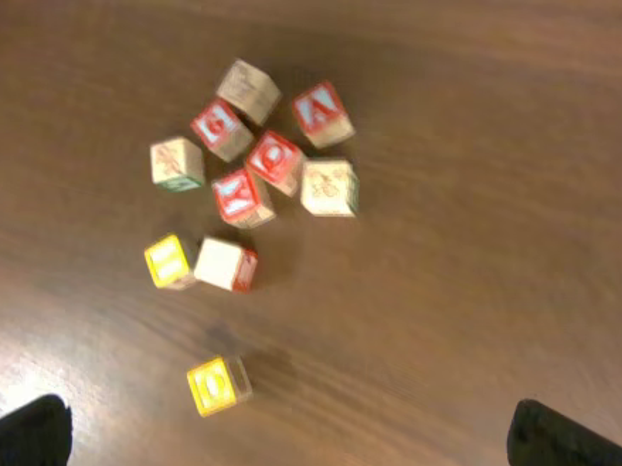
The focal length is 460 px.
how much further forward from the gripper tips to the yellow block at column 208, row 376 18.1 centimetres
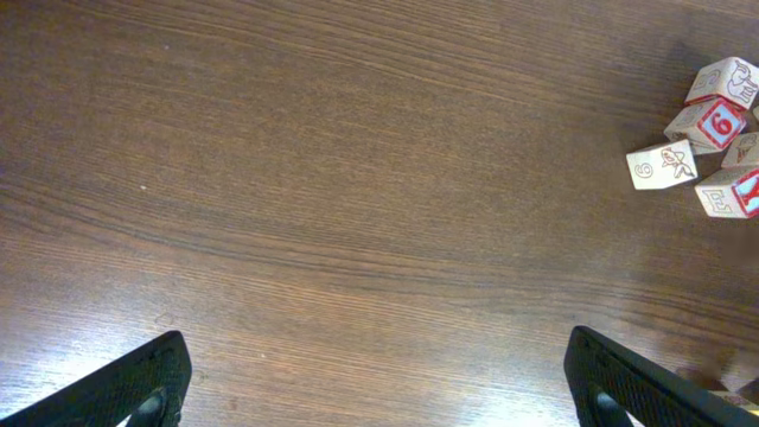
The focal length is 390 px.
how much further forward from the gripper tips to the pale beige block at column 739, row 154 23.2 centimetres
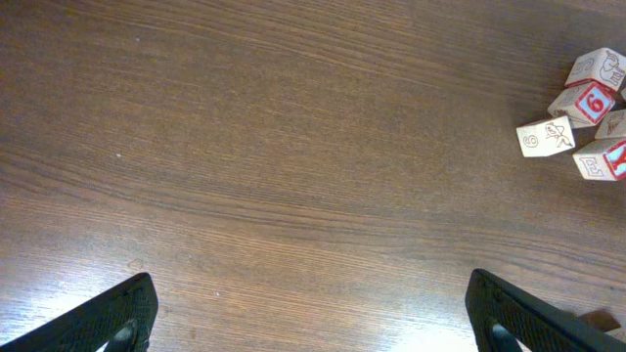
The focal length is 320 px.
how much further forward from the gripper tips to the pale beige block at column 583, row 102 22.0 centimetres
